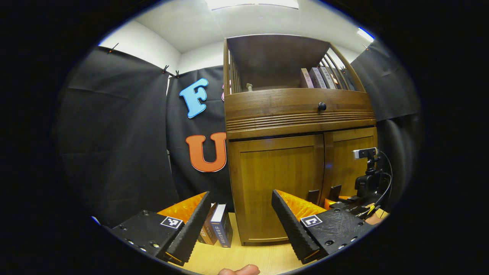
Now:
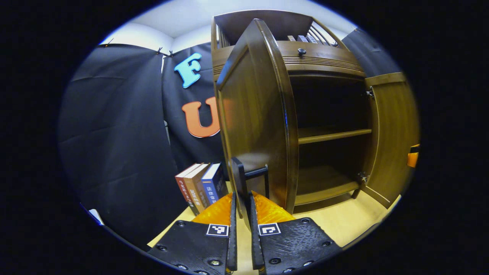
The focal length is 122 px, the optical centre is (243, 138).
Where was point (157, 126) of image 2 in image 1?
[159, 155]
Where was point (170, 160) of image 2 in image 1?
[172, 189]
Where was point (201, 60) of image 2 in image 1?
[208, 88]
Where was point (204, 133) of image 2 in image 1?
[207, 168]
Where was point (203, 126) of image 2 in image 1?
[206, 162]
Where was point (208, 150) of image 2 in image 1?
[210, 183]
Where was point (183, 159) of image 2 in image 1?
[185, 189]
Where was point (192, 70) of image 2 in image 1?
[198, 98]
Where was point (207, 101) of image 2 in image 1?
[212, 136]
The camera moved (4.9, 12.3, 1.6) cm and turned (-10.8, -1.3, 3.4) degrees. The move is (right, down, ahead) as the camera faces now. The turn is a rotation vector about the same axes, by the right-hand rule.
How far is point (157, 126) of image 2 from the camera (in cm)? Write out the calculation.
Match in image 1: (159, 155)
Lens distortion: too large to triangulate
Depth ~ 66.7 cm
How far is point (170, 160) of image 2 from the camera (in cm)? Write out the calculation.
Match in image 1: (172, 189)
Lens distortion: too large to triangulate
Depth ~ 72.5 cm
